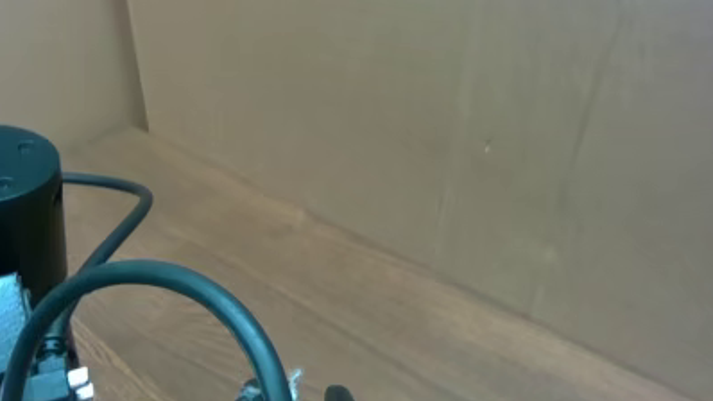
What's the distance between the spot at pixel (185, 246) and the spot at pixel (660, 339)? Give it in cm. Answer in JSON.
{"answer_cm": 64.9}

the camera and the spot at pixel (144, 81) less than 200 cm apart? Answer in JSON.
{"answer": true}

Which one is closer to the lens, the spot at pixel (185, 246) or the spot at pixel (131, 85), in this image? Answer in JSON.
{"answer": "spot at pixel (185, 246)"}

